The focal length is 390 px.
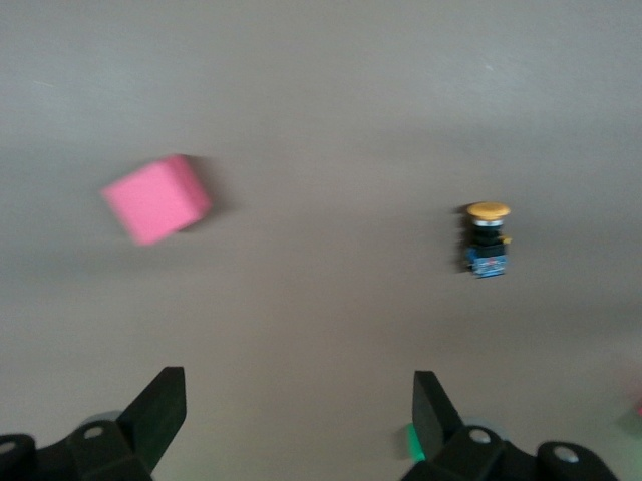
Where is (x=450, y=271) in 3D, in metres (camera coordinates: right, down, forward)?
(0.149, 0.031, 0.458)

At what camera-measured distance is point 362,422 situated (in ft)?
1.703

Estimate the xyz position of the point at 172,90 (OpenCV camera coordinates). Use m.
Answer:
(-0.145, -0.147, 0.368)

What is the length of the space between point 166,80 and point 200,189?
106mm

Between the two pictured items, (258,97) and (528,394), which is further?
(528,394)

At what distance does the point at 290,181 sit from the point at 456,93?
192mm

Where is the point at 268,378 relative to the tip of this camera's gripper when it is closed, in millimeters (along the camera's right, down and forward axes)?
(-59, 104, 318)

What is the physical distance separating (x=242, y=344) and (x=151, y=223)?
0.187 m

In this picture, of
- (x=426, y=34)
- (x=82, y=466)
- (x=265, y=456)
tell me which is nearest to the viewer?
(x=82, y=466)

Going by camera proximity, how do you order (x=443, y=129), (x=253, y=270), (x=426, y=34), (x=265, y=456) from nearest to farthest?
(x=426, y=34), (x=443, y=129), (x=253, y=270), (x=265, y=456)

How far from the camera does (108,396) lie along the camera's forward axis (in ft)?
1.545

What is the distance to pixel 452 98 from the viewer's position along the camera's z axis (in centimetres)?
39.4

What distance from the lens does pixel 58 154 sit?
0.377 metres

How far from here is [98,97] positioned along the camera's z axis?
364mm

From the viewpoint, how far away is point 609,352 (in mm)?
518

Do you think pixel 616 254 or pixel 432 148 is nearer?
pixel 432 148

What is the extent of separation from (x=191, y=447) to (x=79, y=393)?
0.506 ft

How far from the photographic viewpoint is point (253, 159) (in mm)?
396

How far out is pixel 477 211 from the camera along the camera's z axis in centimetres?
41.5

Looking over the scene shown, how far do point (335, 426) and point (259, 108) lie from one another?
16.05 inches

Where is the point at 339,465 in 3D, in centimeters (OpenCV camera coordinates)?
(2.2, 30.9, 54.0)

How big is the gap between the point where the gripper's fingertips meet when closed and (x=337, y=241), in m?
0.277

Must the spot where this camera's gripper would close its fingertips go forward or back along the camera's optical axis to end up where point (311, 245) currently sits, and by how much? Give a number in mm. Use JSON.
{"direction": "forward", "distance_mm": 267}

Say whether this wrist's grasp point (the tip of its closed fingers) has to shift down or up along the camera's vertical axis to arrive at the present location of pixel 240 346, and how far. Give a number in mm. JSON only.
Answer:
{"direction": "down", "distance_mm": 59}

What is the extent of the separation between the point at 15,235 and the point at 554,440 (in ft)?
2.415

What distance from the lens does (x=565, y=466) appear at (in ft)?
0.299
